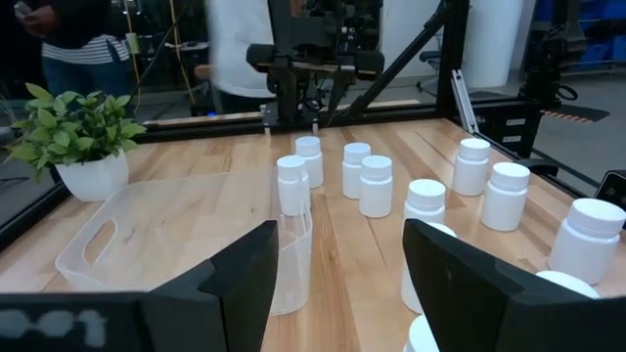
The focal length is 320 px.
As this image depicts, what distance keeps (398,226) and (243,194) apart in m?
0.204

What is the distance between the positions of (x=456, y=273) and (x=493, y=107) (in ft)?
2.614

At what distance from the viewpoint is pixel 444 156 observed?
1.809 feet

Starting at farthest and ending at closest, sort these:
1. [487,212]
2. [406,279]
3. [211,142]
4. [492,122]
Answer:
1. [492,122]
2. [211,142]
3. [487,212]
4. [406,279]

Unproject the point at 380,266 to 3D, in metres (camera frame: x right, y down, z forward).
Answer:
(0.066, 0.088, 0.319)

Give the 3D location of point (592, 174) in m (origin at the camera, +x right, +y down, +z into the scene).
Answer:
(1.891, -0.029, 2.138)

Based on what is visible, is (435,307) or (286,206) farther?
(286,206)

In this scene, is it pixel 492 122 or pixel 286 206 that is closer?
pixel 286 206

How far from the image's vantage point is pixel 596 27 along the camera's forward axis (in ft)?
12.594

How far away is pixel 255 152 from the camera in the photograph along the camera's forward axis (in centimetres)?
62.2

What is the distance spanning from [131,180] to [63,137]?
0.507 ft

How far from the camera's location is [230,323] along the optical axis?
0.212 ft

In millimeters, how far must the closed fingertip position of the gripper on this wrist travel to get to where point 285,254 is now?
139

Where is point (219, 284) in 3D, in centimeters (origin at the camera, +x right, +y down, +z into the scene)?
(-1.9, 2.1, 6.4)

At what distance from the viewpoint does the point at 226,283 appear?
0.210 ft

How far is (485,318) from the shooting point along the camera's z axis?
6.2 cm

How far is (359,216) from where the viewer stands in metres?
0.401

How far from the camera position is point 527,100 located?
759 mm

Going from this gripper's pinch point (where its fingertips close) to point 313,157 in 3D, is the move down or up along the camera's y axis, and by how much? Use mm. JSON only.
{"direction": "up", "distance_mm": 49}

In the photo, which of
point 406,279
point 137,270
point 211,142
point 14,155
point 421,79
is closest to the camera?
point 406,279

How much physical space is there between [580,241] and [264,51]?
406mm

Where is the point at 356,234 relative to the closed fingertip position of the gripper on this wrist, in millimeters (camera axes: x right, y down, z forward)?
(38, 46, 260)

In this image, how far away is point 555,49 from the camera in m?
0.696

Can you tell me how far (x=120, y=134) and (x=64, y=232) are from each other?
5.81 inches

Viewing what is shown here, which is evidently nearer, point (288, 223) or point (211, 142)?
point (288, 223)

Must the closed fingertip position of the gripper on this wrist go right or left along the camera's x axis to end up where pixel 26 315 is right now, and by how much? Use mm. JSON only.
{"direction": "left", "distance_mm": 42}

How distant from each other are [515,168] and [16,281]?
546 millimetres
